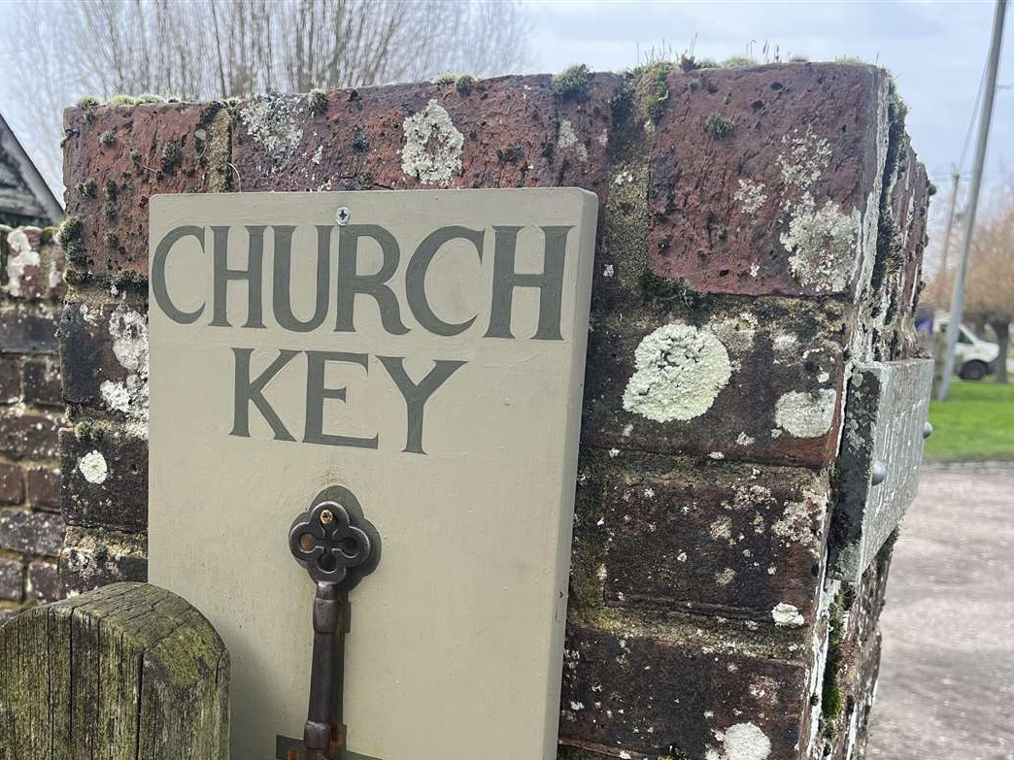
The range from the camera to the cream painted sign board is 77.0 cm.
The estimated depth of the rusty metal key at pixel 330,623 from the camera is 79.2 cm.
